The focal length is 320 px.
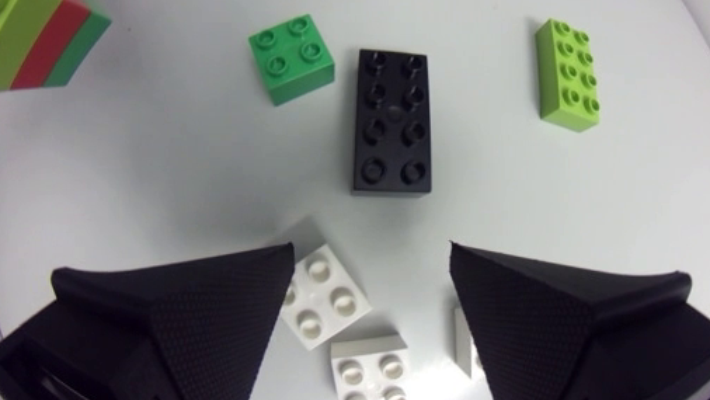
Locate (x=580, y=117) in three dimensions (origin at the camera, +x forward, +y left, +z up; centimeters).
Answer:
(13.6, -12.0, 4.2)

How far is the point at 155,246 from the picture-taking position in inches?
5.28

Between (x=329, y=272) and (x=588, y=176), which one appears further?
(x=588, y=176)

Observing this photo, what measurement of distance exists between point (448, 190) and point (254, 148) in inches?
3.63

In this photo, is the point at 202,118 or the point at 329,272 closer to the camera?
the point at 329,272

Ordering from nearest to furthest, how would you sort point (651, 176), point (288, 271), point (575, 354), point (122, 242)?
point (575, 354) < point (288, 271) < point (122, 242) < point (651, 176)

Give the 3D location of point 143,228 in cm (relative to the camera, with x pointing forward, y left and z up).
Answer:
(13.5, 10.6, -1.6)

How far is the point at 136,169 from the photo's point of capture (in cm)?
13.7

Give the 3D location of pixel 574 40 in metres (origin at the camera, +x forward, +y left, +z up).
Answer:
(0.140, -0.131, 0.093)

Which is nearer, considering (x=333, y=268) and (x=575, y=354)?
(x=575, y=354)

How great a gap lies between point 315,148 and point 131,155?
0.101 metres

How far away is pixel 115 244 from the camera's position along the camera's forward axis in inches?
5.21

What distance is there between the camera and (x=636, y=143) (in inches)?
6.16

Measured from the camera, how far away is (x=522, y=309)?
64 mm

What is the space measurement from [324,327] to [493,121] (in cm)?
12.6

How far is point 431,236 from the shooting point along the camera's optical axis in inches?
5.61

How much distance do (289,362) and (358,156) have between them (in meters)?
0.099

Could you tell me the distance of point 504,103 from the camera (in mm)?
152

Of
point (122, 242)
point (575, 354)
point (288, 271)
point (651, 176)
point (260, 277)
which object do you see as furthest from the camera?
point (651, 176)

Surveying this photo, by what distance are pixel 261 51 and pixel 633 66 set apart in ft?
0.884

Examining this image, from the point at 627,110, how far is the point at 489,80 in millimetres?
122

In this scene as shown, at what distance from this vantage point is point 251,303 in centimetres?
8.5

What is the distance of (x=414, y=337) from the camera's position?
137mm
